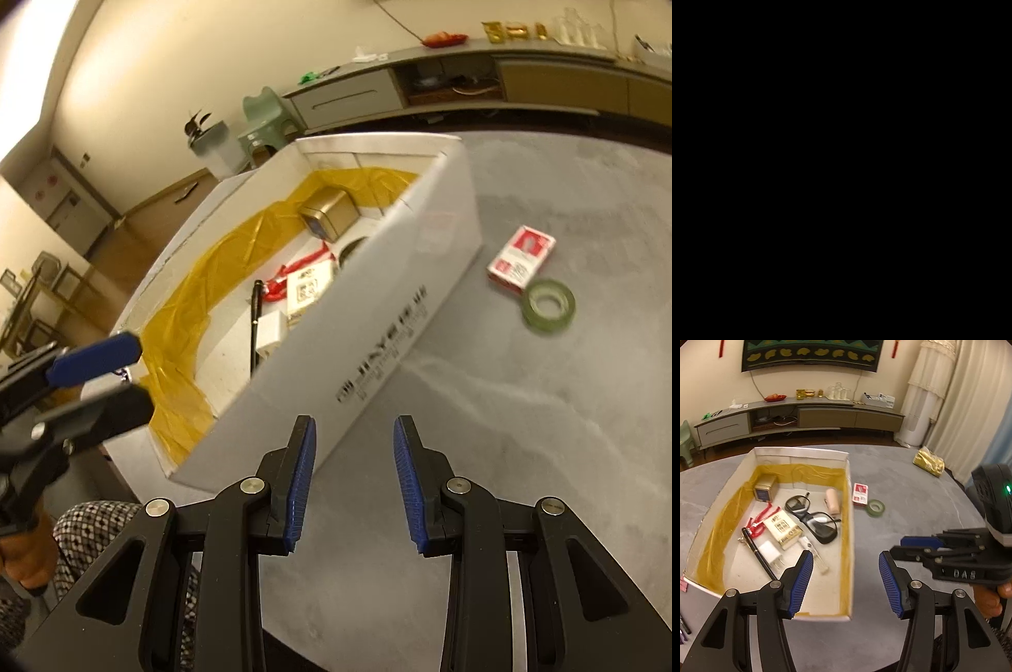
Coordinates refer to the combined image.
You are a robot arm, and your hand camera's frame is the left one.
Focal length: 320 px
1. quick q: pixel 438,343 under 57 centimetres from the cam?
Yep.
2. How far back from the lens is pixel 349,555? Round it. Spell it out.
Nineteen centimetres.
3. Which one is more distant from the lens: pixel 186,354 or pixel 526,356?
Pixel 186,354.
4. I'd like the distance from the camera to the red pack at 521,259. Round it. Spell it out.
Twenty-four centimetres.
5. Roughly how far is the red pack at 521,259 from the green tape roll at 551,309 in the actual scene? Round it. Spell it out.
Five centimetres.
